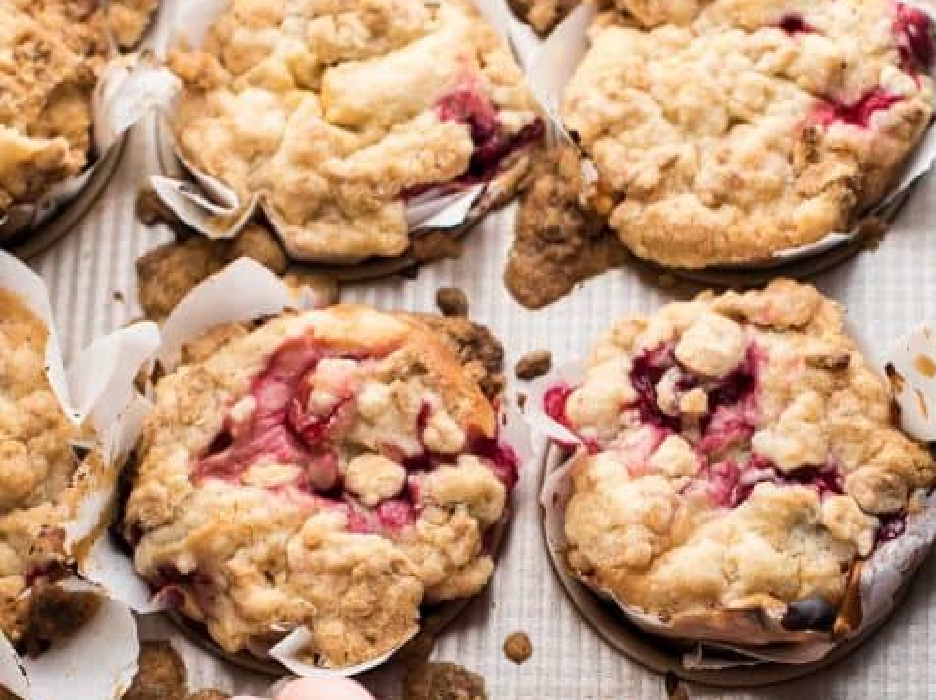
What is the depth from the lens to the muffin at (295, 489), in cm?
57.2
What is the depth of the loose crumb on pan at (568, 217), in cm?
59.7
